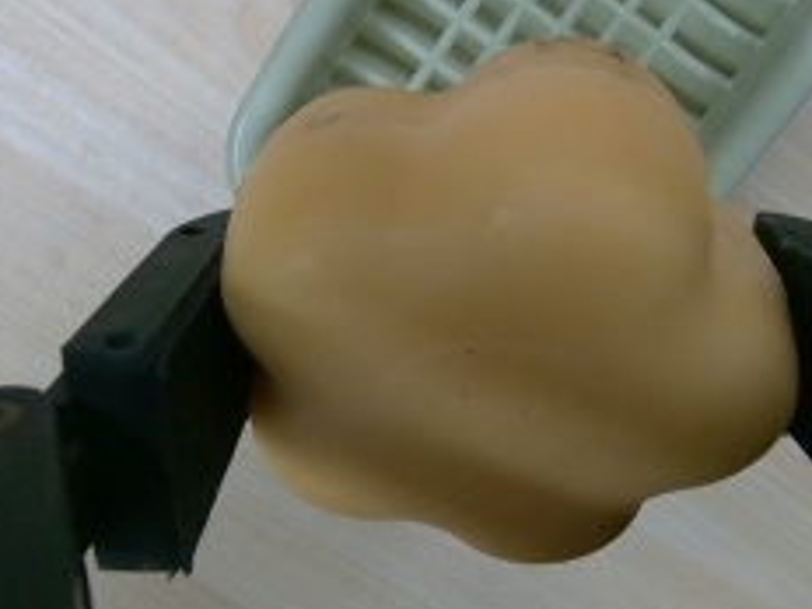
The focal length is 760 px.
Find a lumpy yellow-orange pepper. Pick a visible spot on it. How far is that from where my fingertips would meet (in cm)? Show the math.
Where the fingertips would meet: at (495, 271), depth ≈ 11.2 cm
Lumpy yellow-orange pepper: at (505, 309), depth ≈ 7.1 cm
Ahead = object depth - fingertip depth = 7.1 - 11.2 = -4.1 cm
Right of the fingertips ≈ -0.2 cm
Down from the fingertips ≈ 0.1 cm
Total distance = sqrt(ahead^2 + right^2 + down^2) = sqrt((-4.1)^2 + (-0.2)^2 + 0.1^2) = 4.1 cm
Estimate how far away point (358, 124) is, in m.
0.077
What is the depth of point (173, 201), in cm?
18.3
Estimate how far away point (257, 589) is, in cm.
20.6
